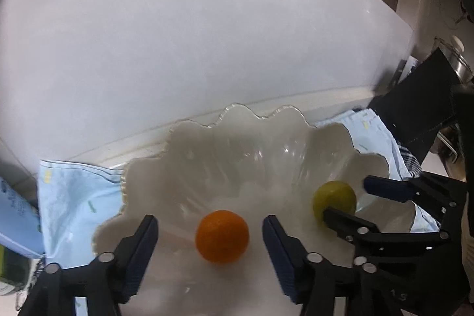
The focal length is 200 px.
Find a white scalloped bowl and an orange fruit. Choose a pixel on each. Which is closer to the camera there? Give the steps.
White scalloped bowl: pixel (245, 147), depth ≈ 20.9 cm
Orange fruit: pixel (222, 236), depth ≈ 15.0 cm
Comparison: 15.0 < 20.9
Closer: orange fruit
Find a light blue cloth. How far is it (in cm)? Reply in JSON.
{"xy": [72, 193], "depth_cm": 16.9}
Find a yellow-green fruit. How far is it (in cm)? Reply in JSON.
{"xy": [334, 200], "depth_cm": 15.8}
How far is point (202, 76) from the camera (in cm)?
17.3
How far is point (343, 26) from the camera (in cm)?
17.1
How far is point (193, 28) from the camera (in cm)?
13.3
